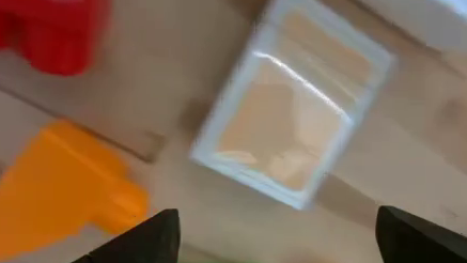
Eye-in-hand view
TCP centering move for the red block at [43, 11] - 8.7 centimeters to the left / 6.5 centimeters up
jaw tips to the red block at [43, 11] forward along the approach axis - 4.2 centimeters
